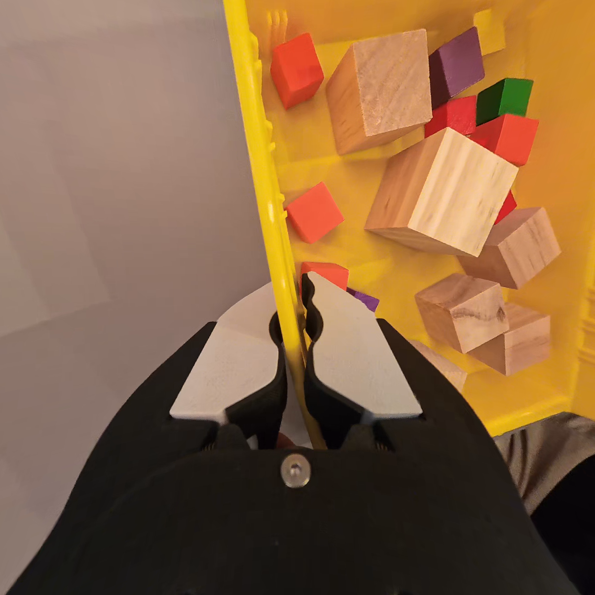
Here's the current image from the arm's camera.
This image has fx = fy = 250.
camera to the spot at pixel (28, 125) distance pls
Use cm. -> 13.7
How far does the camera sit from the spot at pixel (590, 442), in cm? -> 31.6
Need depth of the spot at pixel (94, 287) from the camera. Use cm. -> 16.4
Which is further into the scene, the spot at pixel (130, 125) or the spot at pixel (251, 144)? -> spot at pixel (130, 125)
